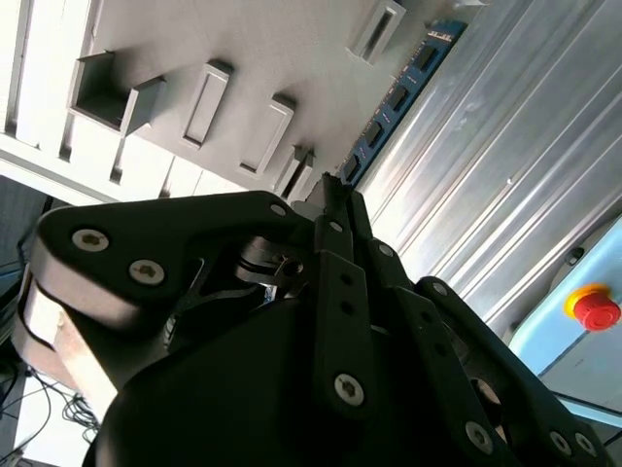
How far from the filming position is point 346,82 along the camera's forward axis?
25.9 cm

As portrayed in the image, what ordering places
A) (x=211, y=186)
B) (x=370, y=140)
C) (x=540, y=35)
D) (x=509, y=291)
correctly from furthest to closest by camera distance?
(x=509, y=291)
(x=211, y=186)
(x=540, y=35)
(x=370, y=140)

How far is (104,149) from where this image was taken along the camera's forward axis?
292 millimetres

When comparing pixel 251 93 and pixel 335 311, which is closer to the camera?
pixel 335 311

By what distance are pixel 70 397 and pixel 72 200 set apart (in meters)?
1.638

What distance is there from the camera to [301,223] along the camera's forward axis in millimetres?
123

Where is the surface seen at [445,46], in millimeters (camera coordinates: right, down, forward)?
(55, -75, 156)

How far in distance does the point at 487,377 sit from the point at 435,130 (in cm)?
21.5

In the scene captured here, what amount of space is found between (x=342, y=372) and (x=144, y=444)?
0.034 metres

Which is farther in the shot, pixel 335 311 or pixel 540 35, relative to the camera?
pixel 540 35

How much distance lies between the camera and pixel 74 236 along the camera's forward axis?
75 millimetres

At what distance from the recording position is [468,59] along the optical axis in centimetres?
25.5

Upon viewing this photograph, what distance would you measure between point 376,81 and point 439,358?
0.714 ft

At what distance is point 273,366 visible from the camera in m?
0.072

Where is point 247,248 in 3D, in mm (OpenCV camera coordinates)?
(-18, 5, 112)

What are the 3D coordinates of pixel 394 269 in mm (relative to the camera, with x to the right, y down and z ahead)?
(27, 12, 122)

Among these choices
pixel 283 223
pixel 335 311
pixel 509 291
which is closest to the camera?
pixel 335 311

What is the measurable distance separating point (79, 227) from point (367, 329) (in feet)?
0.208

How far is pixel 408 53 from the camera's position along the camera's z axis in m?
0.248

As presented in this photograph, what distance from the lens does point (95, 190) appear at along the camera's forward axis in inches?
12.29

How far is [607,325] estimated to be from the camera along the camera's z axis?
0.965ft

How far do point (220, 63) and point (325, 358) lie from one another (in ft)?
0.771

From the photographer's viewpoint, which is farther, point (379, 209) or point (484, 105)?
point (379, 209)
